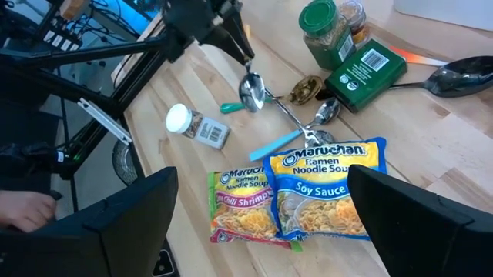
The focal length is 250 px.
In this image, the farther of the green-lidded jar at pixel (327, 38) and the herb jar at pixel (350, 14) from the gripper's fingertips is the herb jar.
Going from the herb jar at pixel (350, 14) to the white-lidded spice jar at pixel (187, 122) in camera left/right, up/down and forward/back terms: 22.0 cm to the left, 13.7 cm down and 4.8 cm forward.
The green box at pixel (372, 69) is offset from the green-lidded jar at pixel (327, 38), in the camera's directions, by 6.1 cm to the right, 3.2 cm down and 1.5 cm forward.
